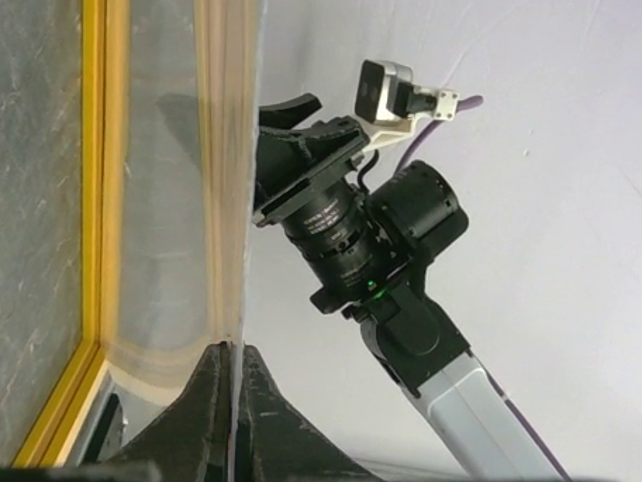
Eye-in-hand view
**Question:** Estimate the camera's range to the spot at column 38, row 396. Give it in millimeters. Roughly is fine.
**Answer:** Close to 333 mm.

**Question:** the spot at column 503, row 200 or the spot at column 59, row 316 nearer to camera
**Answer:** Looks like the spot at column 59, row 316.

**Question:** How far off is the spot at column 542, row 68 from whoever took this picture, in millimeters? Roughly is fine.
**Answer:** Looks like 610 mm.

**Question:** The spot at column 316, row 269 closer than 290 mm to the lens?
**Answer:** no

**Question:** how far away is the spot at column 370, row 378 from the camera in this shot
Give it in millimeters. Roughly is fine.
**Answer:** The spot at column 370, row 378 sits about 794 mm away.

